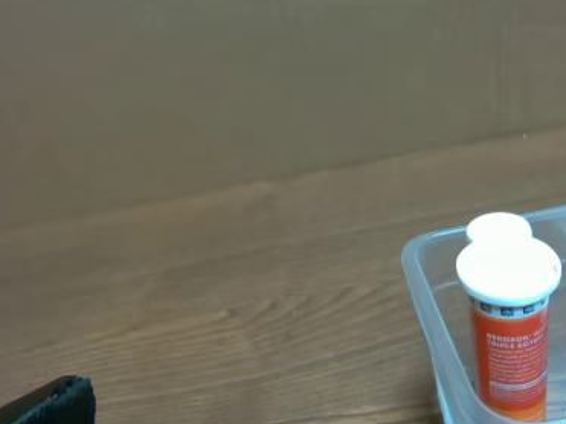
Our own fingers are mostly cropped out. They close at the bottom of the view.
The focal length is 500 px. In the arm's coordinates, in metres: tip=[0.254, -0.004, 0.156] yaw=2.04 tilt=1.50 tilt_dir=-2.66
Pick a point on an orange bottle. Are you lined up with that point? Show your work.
Orange bottle: at (508, 334)
Going straight down, the gripper lands: below the image
Error right in the image: about 0.054 m
Error up in the image: about 0.062 m
Image right, in the arm's axes = (cos(yaw), sin(yaw)) = (cos(2.04), sin(2.04)) = (-0.452, 0.892)
Image up, in the arm's axes = (-sin(yaw), cos(yaw)) = (-0.892, -0.452)
Move = error right * image right + error up * image up = 0.054 * (-0.452, 0.892) + 0.062 * (-0.892, -0.452) = (-0.080, 0.020) m
New position = tip + move = (0.254, -0.004) + (-0.080, 0.020) = (0.174, 0.016) m
Length of the move = sqrt((-0.080)^2 + 0.020^2) = 0.082 m
Lined up (within 0.02 m)? 0.082 >= 0.02, so no
